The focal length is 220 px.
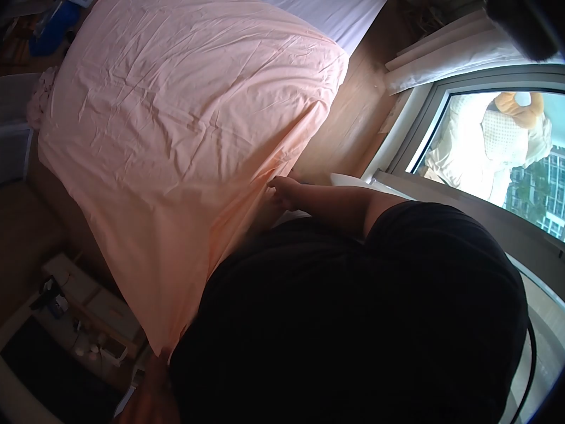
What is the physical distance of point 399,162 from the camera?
0.96m

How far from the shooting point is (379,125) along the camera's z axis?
1.09 metres

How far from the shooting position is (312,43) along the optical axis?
1.896ft

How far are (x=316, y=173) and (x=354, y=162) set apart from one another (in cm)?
22.7

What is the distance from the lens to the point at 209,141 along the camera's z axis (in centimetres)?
67.2

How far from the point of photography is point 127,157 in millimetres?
661

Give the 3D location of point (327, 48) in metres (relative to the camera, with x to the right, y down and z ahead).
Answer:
(0.170, -0.573, 0.592)

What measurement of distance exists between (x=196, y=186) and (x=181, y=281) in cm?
31.7

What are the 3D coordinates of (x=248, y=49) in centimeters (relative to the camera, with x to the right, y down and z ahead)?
(-10.5, -54.9, 57.5)

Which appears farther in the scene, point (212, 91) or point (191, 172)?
point (191, 172)

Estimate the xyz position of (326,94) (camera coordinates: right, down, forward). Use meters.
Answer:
(0.161, -0.409, 0.672)

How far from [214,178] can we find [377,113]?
0.98m

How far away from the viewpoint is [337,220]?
1.176 feet

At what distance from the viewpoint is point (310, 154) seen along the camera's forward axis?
1.19m

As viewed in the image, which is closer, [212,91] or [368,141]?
[212,91]

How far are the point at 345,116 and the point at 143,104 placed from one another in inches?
39.73

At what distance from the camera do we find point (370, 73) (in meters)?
1.01

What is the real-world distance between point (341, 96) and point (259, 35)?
659 mm

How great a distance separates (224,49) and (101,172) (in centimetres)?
69.0

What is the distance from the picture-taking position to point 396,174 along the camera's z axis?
961mm

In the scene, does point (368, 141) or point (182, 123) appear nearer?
point (182, 123)
